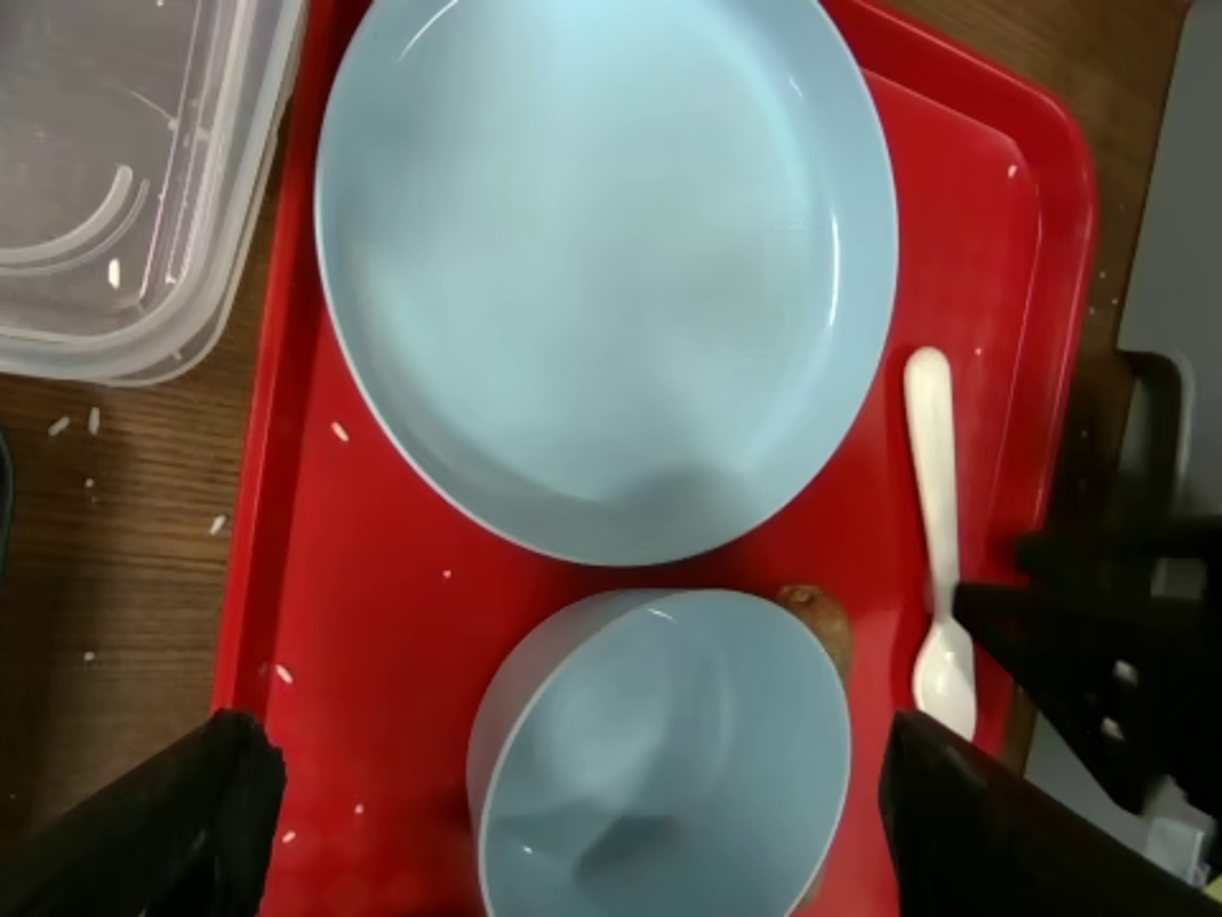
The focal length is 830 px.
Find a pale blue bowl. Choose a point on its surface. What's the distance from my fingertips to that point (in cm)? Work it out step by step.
Where the fingertips would meet: at (573, 754), depth ≈ 9.5 cm
Pale blue bowl: at (658, 765), depth ≈ 27.5 cm
Forward = object depth - fingertip depth = 27.5 - 9.5 = 18.0 cm
Right of the fingertips ≈ 2.6 cm
Down from the fingertips ≈ 6.8 cm
Total distance = sqrt(forward^2 + right^2 + down^2) = sqrt(18.0^2 + 2.6^2 + 6.8^2) = 19.4 cm
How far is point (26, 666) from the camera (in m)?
0.20
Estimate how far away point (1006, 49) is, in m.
0.32
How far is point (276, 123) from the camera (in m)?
0.20
